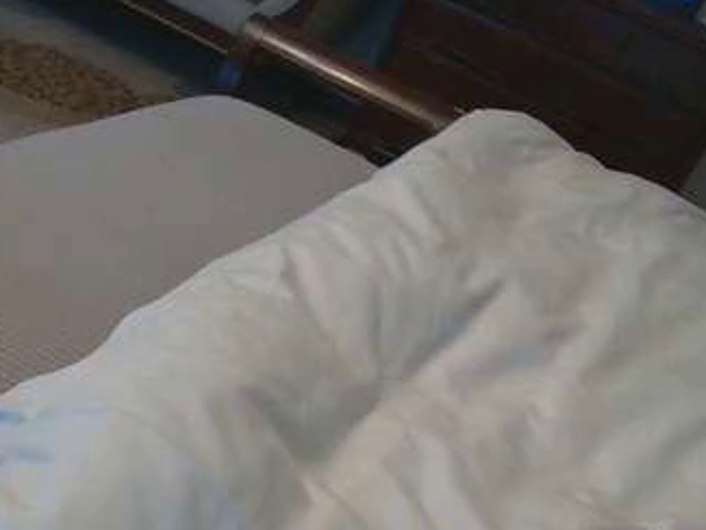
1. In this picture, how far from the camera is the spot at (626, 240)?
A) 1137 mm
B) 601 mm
A
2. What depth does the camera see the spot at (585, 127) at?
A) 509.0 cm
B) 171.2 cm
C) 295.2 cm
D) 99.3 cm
C
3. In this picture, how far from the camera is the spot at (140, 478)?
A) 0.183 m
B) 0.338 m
B
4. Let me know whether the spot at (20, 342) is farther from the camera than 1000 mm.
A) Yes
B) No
B
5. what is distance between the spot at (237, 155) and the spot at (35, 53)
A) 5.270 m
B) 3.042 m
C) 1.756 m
C
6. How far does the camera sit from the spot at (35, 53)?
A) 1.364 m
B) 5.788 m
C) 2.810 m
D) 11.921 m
C
